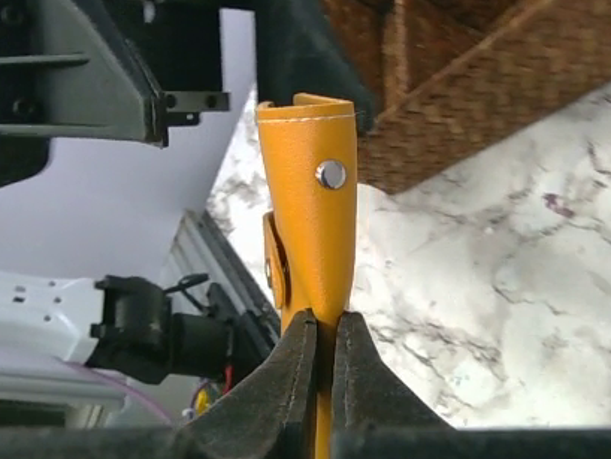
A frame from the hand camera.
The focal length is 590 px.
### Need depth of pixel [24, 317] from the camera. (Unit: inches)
It's 19.6 inches away.

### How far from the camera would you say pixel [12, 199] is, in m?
Its depth is about 0.771 meters.

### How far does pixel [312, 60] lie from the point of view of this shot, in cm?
23.2 centimeters or so.

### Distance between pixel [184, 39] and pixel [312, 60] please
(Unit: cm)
I'd say 6.5 centimeters.

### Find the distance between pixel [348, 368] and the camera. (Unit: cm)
Maybe 10.2 centimeters.

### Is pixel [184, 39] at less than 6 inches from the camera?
no

